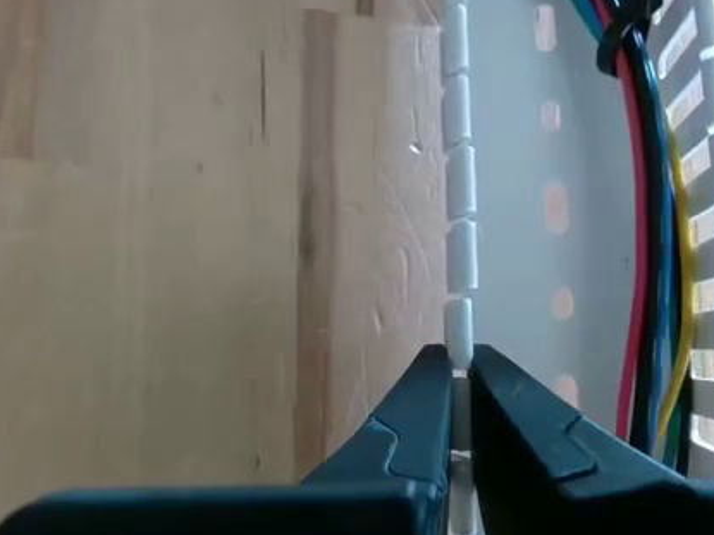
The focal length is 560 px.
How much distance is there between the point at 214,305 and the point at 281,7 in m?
0.082

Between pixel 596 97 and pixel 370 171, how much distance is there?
7.7 centimetres

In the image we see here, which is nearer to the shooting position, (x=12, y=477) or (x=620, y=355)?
(x=12, y=477)

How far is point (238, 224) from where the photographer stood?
14.6cm

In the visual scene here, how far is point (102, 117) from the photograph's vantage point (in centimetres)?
14.4

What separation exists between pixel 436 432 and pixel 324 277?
8.4 centimetres

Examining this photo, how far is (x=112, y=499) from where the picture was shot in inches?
1.41

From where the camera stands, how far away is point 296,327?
0.477ft

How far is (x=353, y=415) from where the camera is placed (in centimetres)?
14.5

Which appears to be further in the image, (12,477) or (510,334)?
(510,334)

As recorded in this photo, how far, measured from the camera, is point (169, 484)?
0.136 meters

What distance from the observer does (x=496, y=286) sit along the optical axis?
15.6 centimetres

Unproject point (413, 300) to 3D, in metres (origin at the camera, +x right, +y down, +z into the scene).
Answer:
(0.016, 0.009, 0.151)

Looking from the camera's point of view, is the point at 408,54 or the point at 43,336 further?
the point at 408,54

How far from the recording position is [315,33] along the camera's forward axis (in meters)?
0.156

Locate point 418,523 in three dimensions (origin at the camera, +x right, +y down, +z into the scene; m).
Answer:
(0.004, 0.016, 0.034)

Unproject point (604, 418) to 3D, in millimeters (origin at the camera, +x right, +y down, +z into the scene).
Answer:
(72, 44, 156)

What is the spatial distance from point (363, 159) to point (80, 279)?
0.250ft

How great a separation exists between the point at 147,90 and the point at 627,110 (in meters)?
0.134

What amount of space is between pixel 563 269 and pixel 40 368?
137 mm

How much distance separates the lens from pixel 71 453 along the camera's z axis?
134 mm
